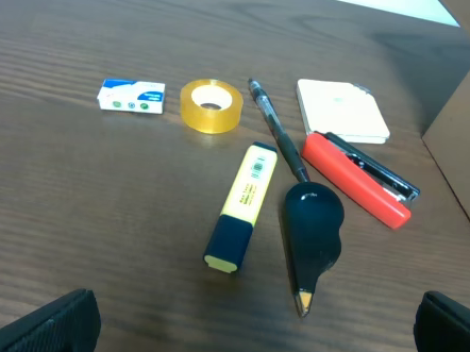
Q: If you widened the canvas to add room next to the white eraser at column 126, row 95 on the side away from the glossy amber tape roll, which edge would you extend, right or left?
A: left
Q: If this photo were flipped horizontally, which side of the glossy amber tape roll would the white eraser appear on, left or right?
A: right
